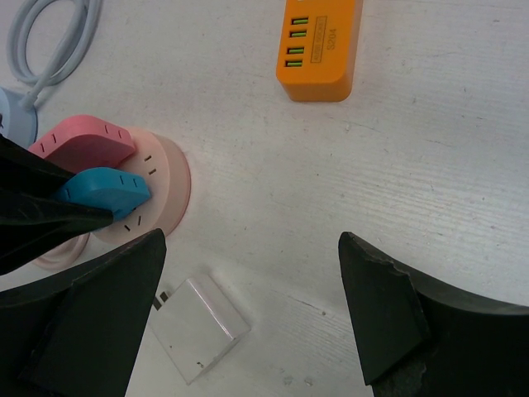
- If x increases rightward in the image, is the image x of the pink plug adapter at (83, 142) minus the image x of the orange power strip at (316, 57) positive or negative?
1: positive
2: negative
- 2
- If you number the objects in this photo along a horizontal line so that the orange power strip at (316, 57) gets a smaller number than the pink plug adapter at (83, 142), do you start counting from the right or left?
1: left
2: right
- 2
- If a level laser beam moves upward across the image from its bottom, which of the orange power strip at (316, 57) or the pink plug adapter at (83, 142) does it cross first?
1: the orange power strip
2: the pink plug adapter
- 2
